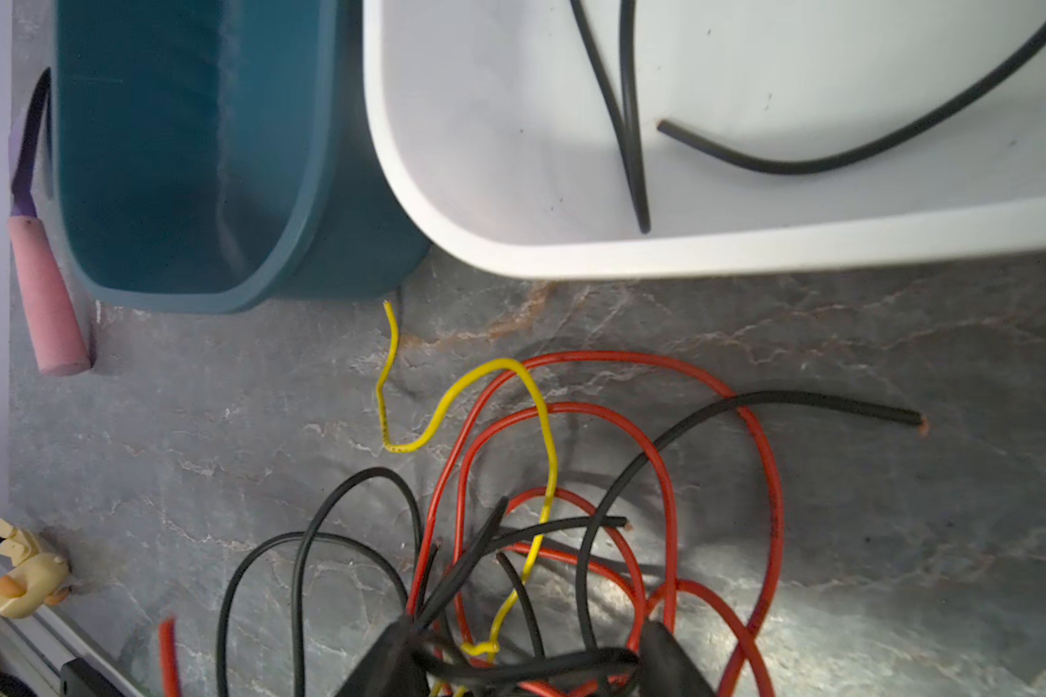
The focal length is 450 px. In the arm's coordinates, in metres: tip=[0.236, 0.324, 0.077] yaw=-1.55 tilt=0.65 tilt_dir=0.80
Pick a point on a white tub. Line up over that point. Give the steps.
White tub: at (793, 79)
Spot straight below the gripper: (590, 568)
Gap right in the picture ≈ 0.052 m
Gap up in the picture ≈ 0.127 m
Picture right, in the arm's axes = (cos(yaw), sin(yaw)) = (cos(-1.55), sin(-1.55)) = (0.021, -1.000)
Picture up, in the arm's axes = (-sin(yaw), cos(yaw)) = (1.000, 0.021)
Move = gap right × picture right + gap up × picture up = 0.052 × (0.021, -1.000) + 0.127 × (1.000, 0.021) = (0.128, -0.049) m
New position = tip + move = (0.236, 0.324) + (0.128, -0.049) = (0.364, 0.275) m
Distance to move = √(0.128² + (-0.049)²) = 0.137 m
Lined up to begin with (within 0.02 m)? 0.137 ≥ 0.02, so no
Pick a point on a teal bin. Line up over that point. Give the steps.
Teal bin: at (223, 194)
Spot straight below the gripper: (590, 568)
Gap right in the picture ≈ -0.198 m
Gap up in the picture ≈ 0.141 m
Picture right, in the arm's axes = (cos(yaw), sin(yaw)) = (cos(-1.55), sin(-1.55)) = (0.021, -1.000)
Picture up, in the arm's axes = (-sin(yaw), cos(yaw)) = (1.000, 0.021)
Move = gap right × picture right + gap up × picture up = -0.198 × (0.021, -1.000) + 0.141 × (1.000, 0.021) = (0.137, 0.201) m
New position = tip + move = (0.236, 0.324) + (0.137, 0.201) = (0.373, 0.525) m
Distance to move = √(0.137² + 0.201²) = 0.243 m
Lined up to begin with (within 0.02 m)? 0.243 ≥ 0.02, so no
